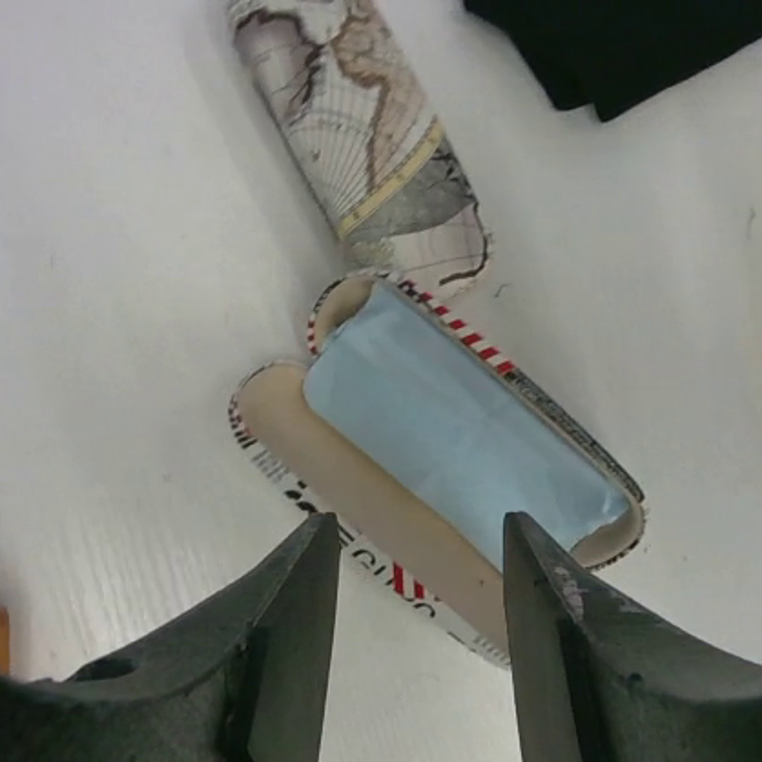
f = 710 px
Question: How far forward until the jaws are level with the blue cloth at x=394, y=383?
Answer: Roughly 11.7 centimeters.

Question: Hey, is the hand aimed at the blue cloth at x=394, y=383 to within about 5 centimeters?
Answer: No.

